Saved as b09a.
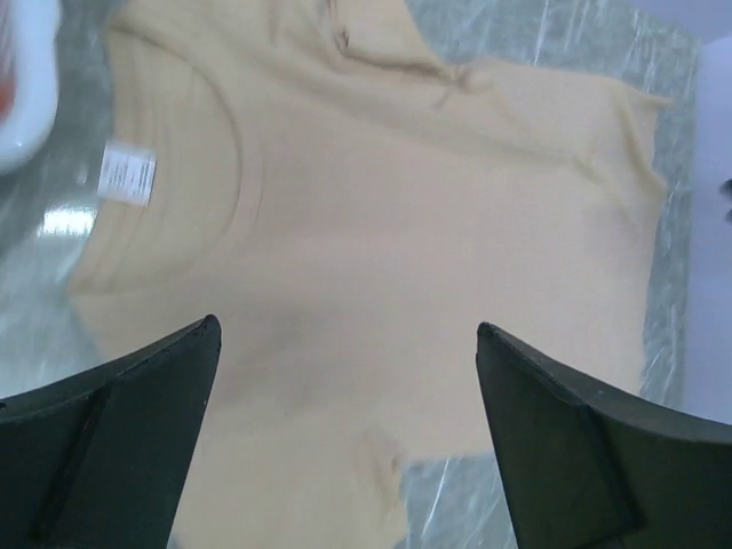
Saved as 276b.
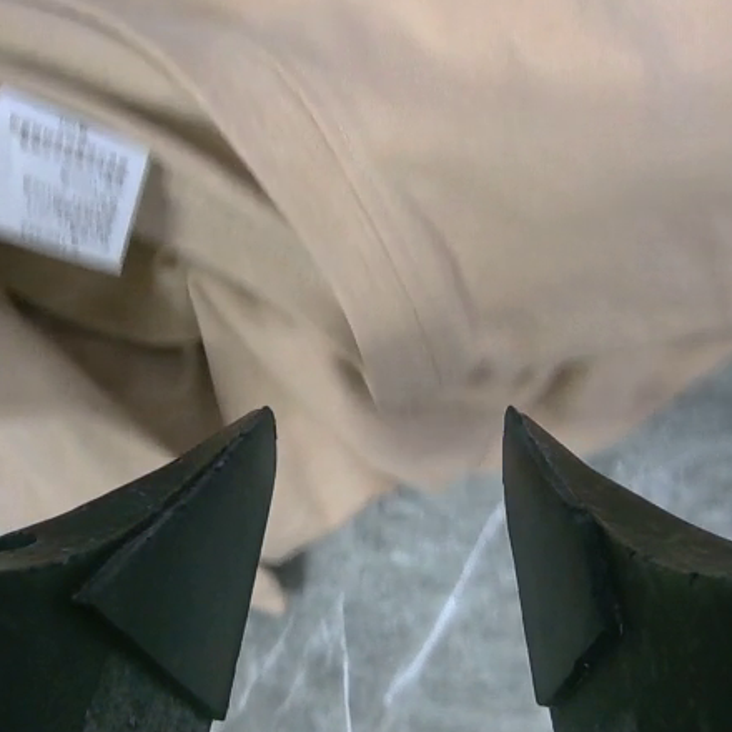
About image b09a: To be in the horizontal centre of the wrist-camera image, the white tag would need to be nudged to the right.
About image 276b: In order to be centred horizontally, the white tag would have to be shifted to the right.
